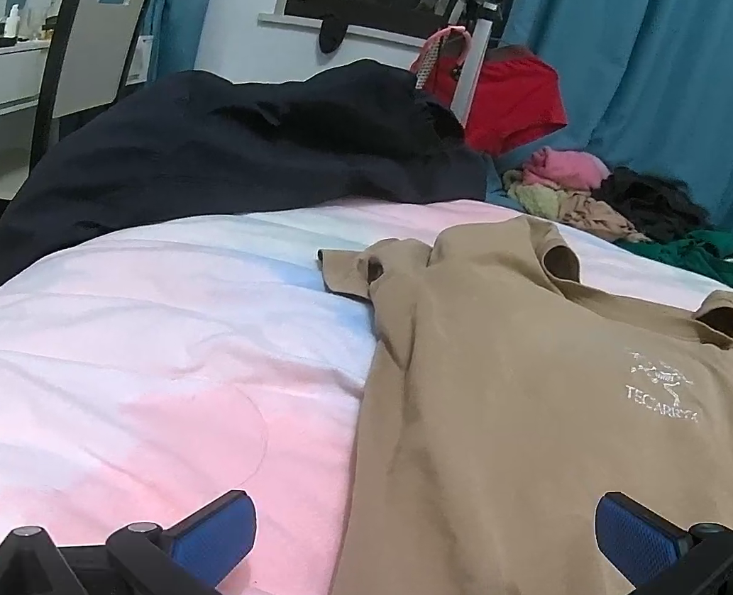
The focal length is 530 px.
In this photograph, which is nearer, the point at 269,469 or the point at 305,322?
the point at 269,469

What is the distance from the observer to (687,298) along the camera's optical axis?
1.808 ft

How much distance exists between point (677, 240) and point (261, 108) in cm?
118.6

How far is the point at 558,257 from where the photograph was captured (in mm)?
453

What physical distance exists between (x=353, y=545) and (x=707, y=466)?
24.8 centimetres

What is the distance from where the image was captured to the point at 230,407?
0.25 metres

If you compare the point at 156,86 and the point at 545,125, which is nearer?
the point at 156,86

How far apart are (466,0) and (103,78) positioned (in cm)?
86.7

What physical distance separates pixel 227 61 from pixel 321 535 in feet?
5.71

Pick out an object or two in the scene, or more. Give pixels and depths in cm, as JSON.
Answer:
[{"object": "white chest logo", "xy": [663, 406], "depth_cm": 32.1}, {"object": "pink-and-white quilted bed", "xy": [125, 386], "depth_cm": 24.6}]

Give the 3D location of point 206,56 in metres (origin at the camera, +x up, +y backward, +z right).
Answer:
(0.828, -1.616, -0.557)

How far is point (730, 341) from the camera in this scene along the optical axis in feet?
1.37

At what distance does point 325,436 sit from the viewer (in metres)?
0.25

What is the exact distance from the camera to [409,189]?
556 mm

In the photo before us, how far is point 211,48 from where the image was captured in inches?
63.18

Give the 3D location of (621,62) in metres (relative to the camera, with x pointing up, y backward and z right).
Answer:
(0.731, -1.338, 0.727)

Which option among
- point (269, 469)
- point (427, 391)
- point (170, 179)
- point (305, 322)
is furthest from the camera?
point (170, 179)

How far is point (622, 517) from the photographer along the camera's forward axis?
0.358 feet
